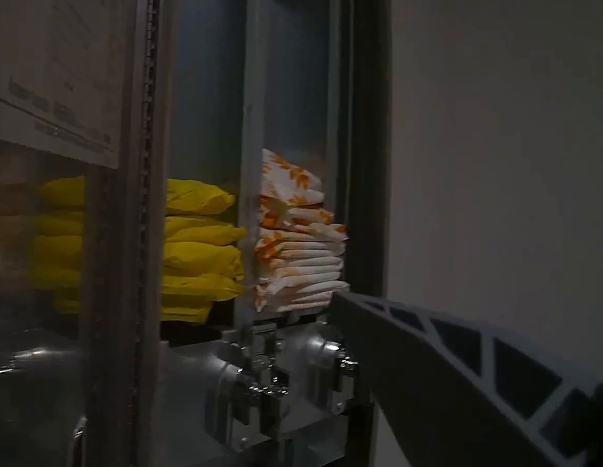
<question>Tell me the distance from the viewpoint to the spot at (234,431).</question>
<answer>about 39.2 cm</answer>
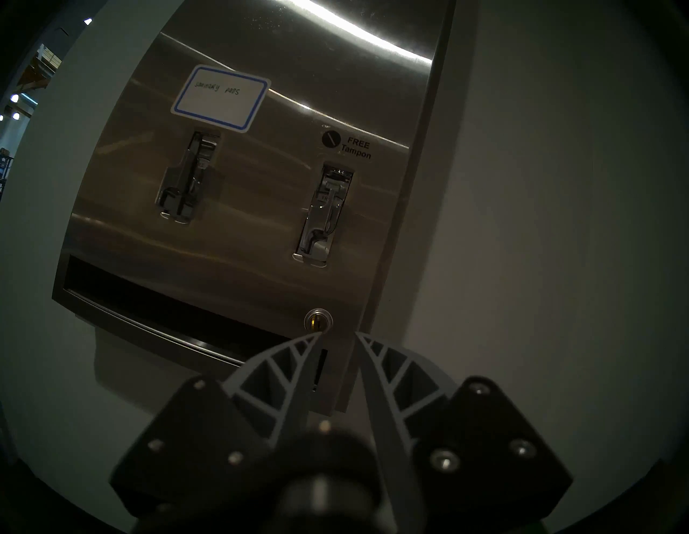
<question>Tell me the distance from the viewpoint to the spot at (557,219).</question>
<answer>about 28.8 cm</answer>
